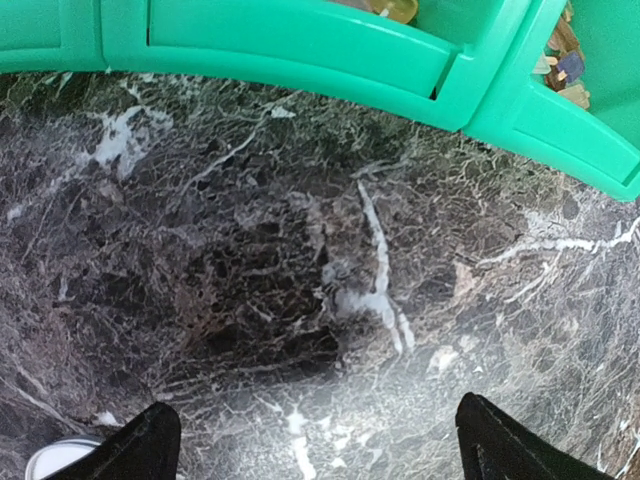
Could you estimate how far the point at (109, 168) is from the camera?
11.3 cm.
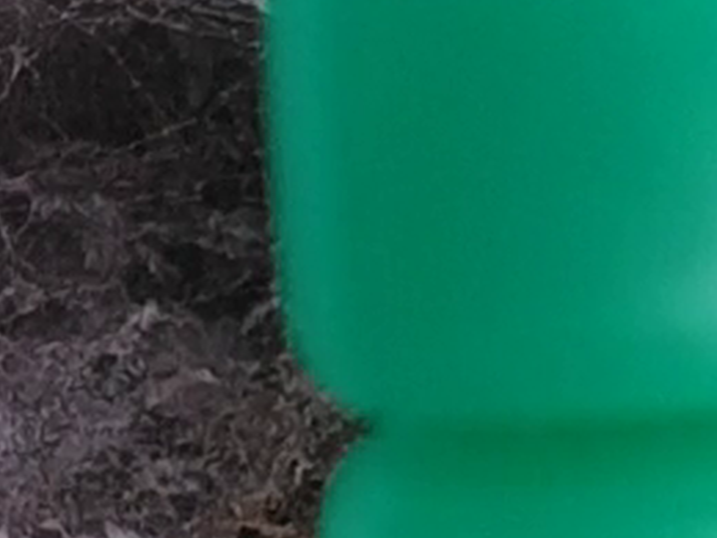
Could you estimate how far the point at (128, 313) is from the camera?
14.6 cm.
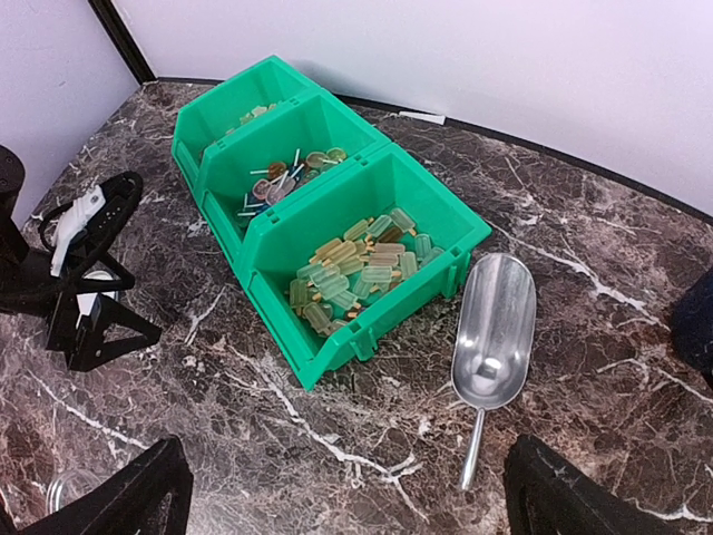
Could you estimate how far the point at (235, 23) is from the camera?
46.9 cm.
